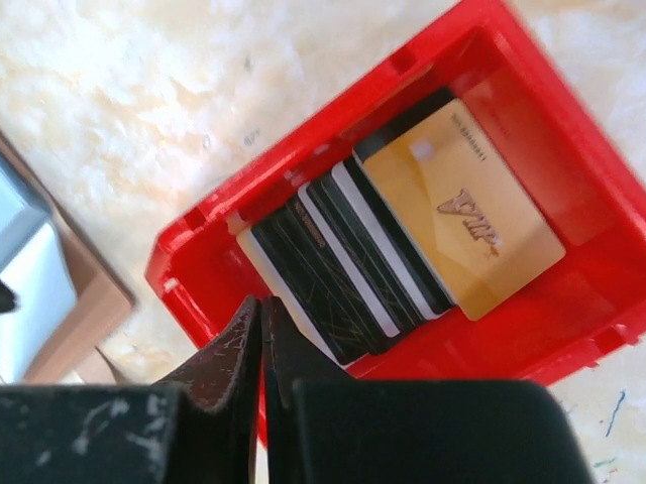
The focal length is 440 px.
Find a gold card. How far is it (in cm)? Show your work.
Location: (452, 192)
Opposite edges: (409, 130), (519, 288)
Size in the image = √((519 - 409)² + (288 - 130)²) = 193 px
Real size ≈ 8.4 cm
Depth = focal length · real size / size in the image = 440 · 8.4 / 193 = 19.2 cm
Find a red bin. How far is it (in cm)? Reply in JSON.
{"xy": [624, 279], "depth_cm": 14.8}
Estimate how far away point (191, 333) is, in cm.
20.2
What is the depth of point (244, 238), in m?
0.222
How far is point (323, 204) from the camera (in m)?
0.210
